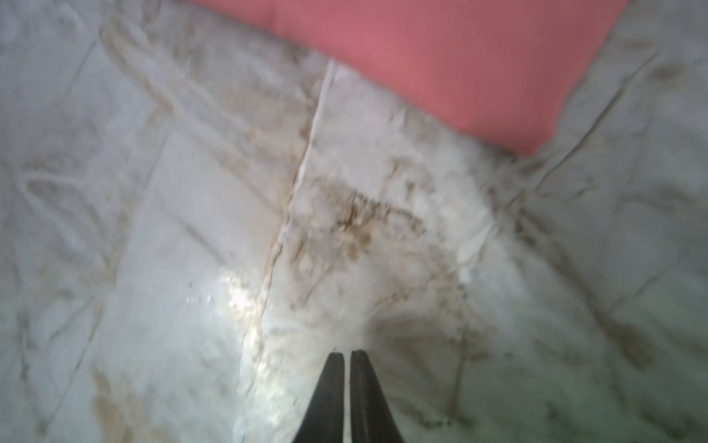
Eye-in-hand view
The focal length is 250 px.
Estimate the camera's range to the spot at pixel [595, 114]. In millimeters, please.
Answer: 126 mm
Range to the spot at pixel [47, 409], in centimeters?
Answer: 12.5 cm
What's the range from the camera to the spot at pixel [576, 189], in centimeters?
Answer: 12.2 cm
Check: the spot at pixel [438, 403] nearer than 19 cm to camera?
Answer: Yes
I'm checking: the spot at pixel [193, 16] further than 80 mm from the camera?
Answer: Yes
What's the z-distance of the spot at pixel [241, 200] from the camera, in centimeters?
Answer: 13.3 cm
